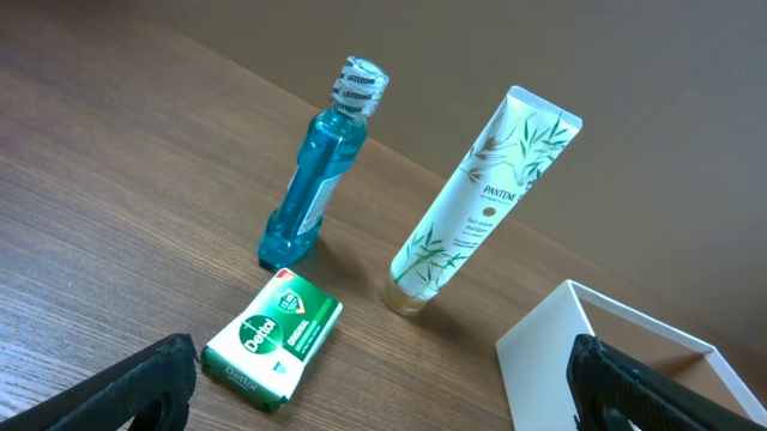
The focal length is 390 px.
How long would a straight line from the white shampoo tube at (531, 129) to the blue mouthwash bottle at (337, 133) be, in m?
Straight line: 0.132 metres.
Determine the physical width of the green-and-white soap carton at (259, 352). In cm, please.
Looks like 5.2 centimetres.
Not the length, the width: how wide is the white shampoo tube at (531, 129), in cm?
Something like 5.0 centimetres.
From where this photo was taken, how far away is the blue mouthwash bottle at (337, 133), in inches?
10.2 inches or so.
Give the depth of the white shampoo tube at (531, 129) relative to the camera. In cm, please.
26.5 centimetres, roughly.
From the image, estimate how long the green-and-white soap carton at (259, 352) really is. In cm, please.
About 8.6 centimetres.
